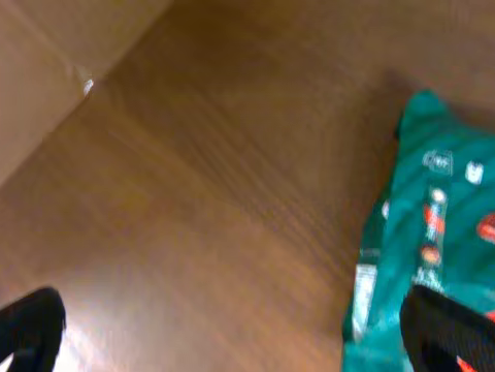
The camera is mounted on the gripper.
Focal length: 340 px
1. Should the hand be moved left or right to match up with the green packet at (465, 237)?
right
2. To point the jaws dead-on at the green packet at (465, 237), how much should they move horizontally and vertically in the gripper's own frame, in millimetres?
141 millimetres right, 47 millimetres down
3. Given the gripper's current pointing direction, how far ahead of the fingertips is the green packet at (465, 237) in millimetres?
around 102 millimetres
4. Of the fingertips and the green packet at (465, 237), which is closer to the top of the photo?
the green packet at (465, 237)
